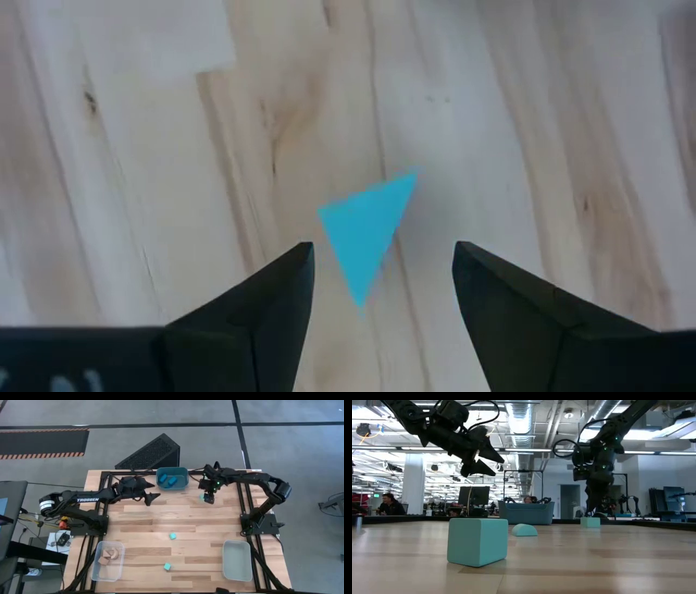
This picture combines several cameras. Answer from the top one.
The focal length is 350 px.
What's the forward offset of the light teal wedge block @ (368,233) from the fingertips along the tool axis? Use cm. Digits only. 5.2
